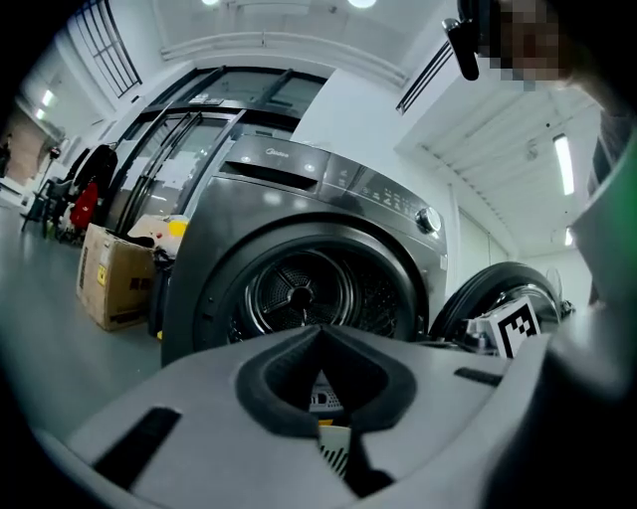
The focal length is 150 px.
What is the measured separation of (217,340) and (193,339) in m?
0.041

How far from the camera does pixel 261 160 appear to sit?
246mm

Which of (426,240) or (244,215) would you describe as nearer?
(244,215)

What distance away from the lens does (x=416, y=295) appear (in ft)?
0.971

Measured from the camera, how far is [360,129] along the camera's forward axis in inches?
57.98

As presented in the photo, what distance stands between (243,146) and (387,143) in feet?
6.559

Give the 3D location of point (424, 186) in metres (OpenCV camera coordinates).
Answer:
(1.324, -0.840, 1.560)

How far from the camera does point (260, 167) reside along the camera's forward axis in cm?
24.4

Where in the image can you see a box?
(115, 274)

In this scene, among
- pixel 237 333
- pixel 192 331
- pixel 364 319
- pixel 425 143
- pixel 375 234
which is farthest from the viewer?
pixel 425 143

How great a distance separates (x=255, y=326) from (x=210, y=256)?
535mm

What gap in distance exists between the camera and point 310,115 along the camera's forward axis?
136.1cm

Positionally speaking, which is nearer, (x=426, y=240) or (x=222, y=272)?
(x=222, y=272)

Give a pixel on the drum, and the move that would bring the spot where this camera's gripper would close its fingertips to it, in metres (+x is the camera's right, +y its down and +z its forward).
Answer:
[298, 293], offset (-0.104, 0.139, 0.585)

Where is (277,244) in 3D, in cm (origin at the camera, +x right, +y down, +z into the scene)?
(-6.8, -1.5, 24.1)

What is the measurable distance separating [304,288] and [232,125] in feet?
7.332

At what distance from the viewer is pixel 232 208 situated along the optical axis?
8.70 inches

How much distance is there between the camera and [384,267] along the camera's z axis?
0.942 ft

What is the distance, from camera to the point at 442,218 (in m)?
0.363
